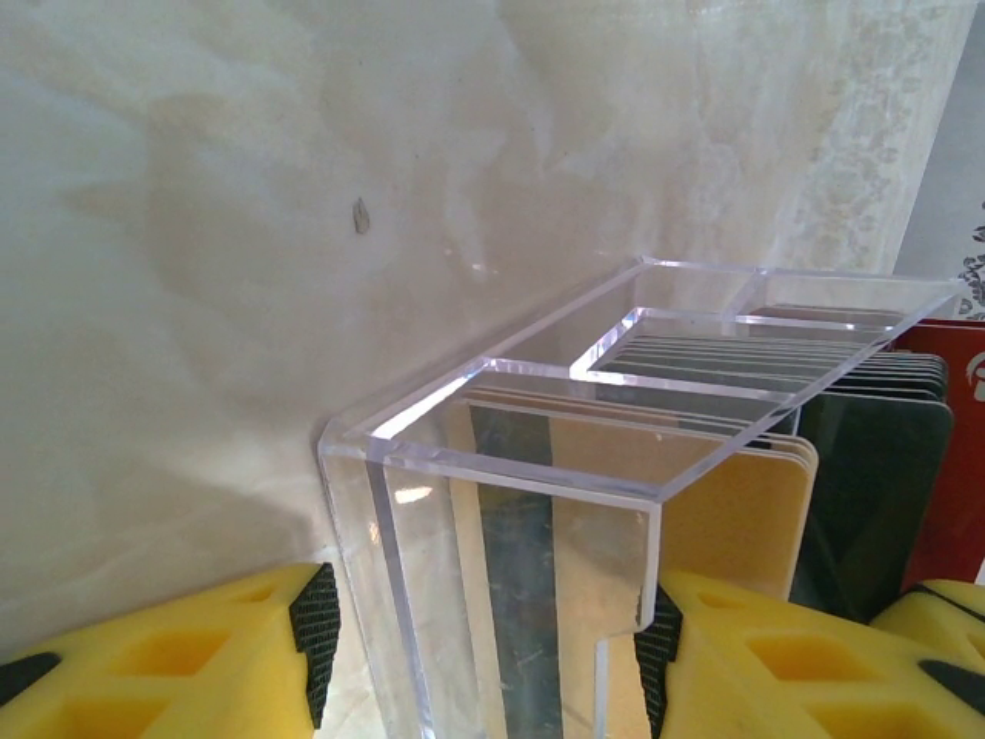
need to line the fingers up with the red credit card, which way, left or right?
right
